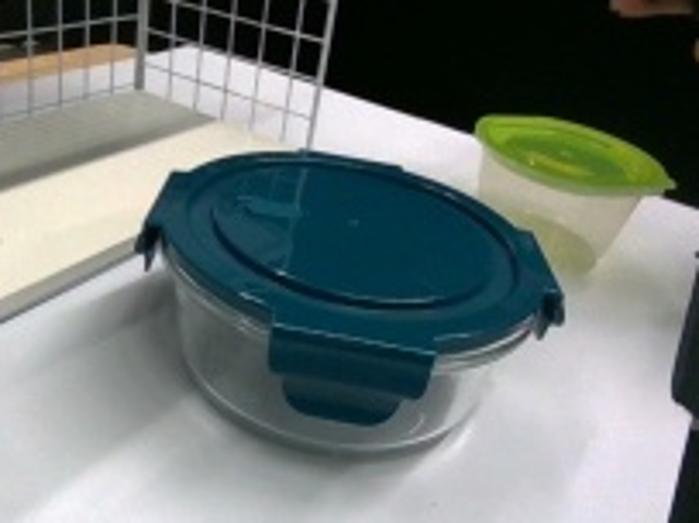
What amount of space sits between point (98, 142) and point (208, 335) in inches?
9.16

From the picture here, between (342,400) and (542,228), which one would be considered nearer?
(342,400)

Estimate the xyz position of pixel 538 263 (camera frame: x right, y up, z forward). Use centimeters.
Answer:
(7.0, 0.0, 29.4)

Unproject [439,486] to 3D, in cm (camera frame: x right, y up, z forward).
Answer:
(3.1, -8.0, 27.7)

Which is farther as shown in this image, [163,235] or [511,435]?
[511,435]

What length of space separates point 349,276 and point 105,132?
0.27 metres

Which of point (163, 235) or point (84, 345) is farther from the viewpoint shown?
point (84, 345)

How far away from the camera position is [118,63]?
64.0 cm

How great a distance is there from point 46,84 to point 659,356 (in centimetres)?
46.5

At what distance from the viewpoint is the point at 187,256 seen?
24.9 centimetres

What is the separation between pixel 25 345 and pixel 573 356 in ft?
0.82

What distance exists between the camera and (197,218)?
0.27 m

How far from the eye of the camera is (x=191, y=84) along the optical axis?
630 millimetres

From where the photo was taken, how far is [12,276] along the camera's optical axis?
308 mm

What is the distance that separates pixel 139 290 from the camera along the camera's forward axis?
342mm

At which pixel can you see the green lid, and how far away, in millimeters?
[566, 180], 411 millimeters

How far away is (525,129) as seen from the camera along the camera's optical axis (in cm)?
46.8

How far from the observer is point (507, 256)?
0.968 feet
